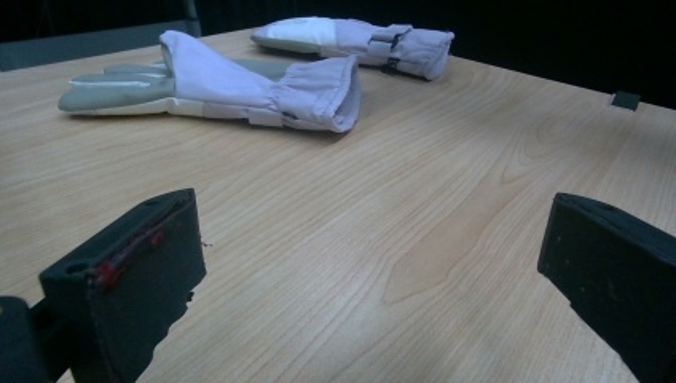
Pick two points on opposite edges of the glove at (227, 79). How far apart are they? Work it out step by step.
Physical size ~ 23.3 cm
Edges: (104, 71), (359, 88)
Apparent size = sqrt((359 - 104)**2 + (88 - 71)**2) = 256 px
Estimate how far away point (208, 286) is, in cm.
15.6
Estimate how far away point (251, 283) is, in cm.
15.8
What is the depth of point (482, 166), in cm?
24.2
